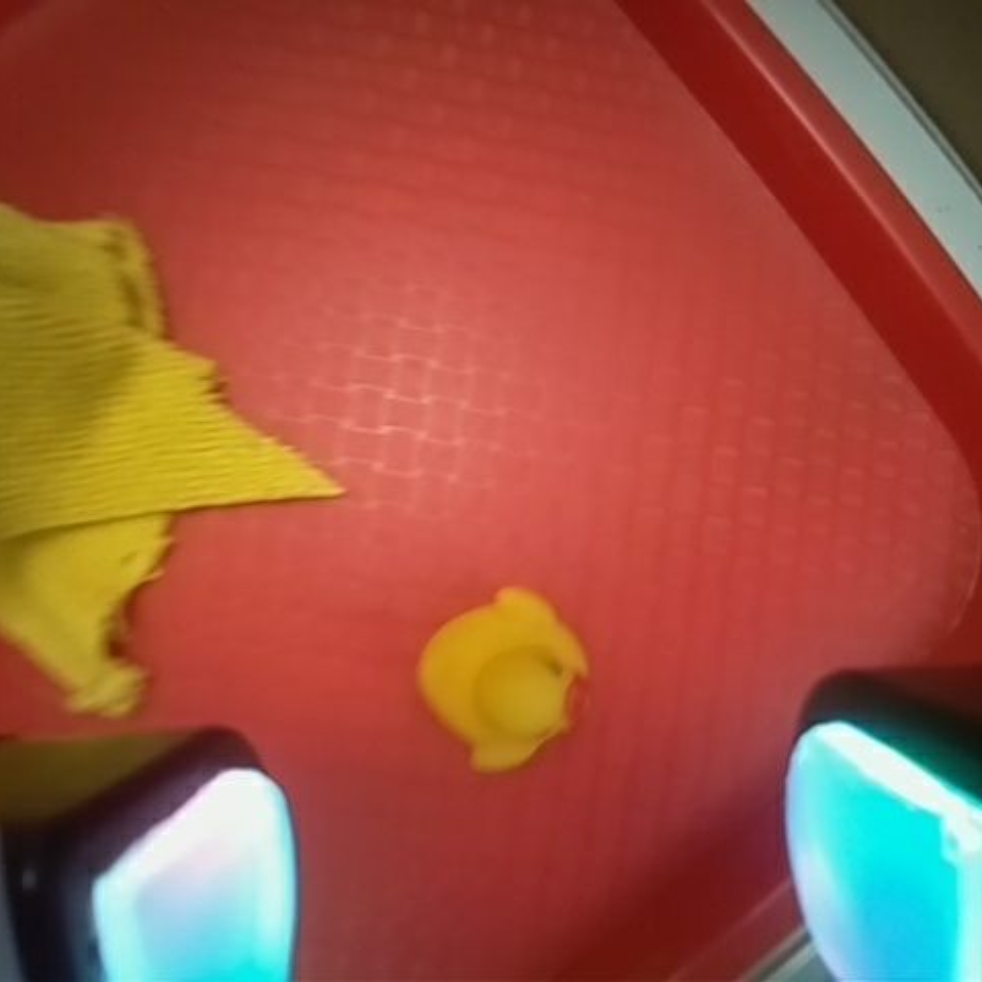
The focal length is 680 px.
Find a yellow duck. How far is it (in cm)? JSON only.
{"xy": [504, 670], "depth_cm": 12.5}
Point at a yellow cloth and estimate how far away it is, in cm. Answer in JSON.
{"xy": [76, 430], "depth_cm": 13.1}
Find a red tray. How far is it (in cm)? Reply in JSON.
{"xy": [622, 346], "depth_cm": 15.9}
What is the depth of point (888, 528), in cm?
16.4
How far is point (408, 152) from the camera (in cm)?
15.6
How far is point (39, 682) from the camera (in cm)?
13.9
